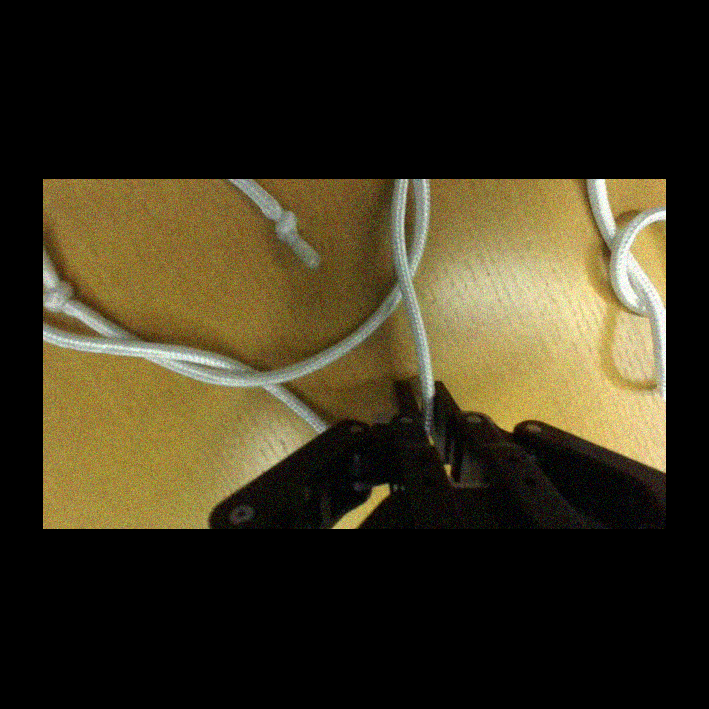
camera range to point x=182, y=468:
17.7 cm
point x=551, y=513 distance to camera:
7.5 cm
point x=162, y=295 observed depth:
16.0 cm
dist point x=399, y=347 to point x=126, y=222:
13.2 cm
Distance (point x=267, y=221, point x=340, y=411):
9.5 cm
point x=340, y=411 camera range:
17.7 cm
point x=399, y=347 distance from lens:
17.3 cm
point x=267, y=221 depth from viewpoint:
15.8 cm
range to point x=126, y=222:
15.3 cm
